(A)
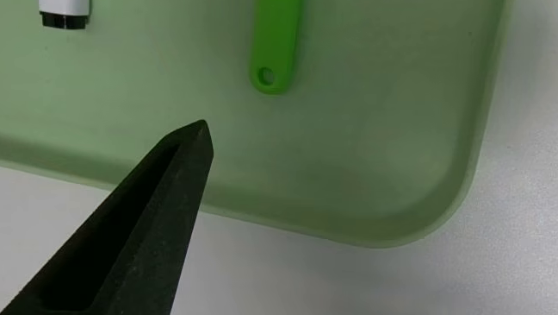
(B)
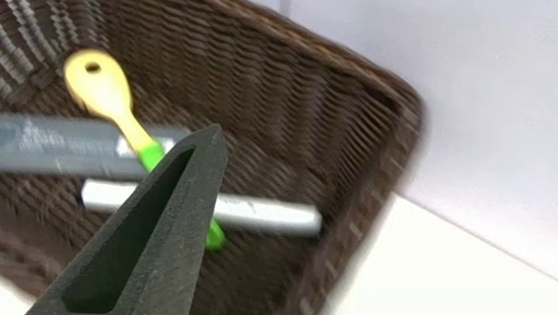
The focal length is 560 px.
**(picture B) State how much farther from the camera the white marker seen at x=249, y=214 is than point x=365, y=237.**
3.8 inches more distance.

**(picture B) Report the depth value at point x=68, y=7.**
Estimated at 16.6 inches.

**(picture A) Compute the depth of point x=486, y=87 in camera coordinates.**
Maybe 6.9 inches.

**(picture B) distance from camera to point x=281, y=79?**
Approximately 14.2 inches.

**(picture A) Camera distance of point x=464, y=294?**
It's 7.9 inches away.

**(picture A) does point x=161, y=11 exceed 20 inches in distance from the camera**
No

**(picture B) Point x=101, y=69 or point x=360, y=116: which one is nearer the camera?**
Point x=360, y=116 is nearer.

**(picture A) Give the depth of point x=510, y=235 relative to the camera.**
Roughly 7.5 inches from the viewpoint.

